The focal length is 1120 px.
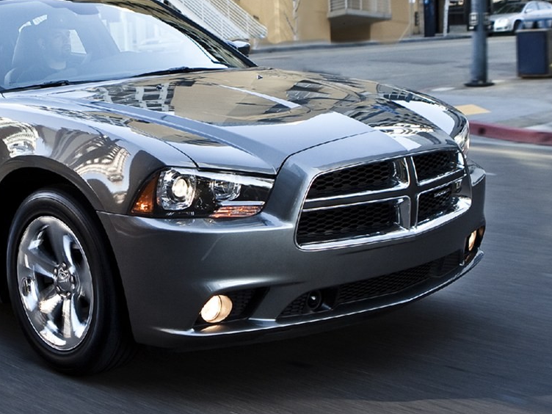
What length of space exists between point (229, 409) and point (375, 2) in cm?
4327

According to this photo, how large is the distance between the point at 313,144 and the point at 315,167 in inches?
5.5

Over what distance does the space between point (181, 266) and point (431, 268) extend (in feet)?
3.58

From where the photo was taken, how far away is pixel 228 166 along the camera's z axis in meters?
3.93

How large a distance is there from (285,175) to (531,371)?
1.29m

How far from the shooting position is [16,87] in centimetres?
490

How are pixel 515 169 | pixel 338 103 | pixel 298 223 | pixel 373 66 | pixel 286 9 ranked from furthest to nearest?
pixel 286 9, pixel 373 66, pixel 515 169, pixel 338 103, pixel 298 223

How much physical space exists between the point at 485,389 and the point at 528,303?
4.35 ft

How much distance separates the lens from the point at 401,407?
4076 millimetres

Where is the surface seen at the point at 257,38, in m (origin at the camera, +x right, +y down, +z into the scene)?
(-0.72, -6.57, 43.70)

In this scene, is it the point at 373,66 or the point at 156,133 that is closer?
the point at 156,133

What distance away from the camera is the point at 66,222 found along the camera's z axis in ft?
13.9

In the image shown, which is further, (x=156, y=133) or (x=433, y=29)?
(x=433, y=29)

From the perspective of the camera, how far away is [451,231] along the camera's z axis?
449 centimetres

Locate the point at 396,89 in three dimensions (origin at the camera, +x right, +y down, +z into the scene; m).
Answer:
(0.56, -0.56, 5.39)

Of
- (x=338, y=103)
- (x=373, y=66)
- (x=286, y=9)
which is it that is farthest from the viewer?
(x=286, y=9)

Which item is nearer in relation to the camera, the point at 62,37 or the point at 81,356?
the point at 81,356

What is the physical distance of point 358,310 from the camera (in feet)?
13.7

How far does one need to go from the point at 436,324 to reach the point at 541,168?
549 centimetres

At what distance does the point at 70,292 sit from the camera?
4.34 meters

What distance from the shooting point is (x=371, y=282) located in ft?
13.8

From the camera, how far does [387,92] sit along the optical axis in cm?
517

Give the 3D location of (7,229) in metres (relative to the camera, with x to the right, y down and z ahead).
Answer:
(-1.14, 0.10, 4.68)
